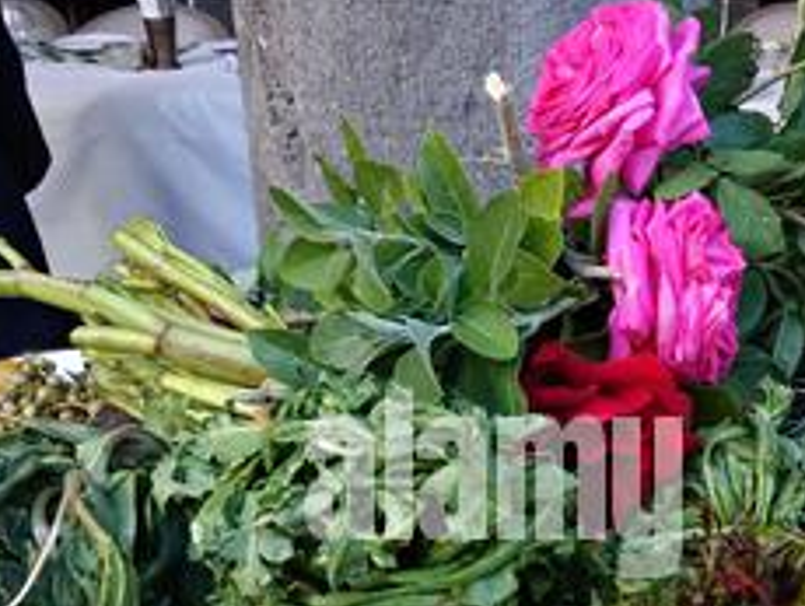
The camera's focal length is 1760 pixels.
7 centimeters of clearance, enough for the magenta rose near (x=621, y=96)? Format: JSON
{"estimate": false}
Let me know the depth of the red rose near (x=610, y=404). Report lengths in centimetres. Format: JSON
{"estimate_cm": 85.4}
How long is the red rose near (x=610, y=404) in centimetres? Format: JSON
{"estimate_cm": 9.0}
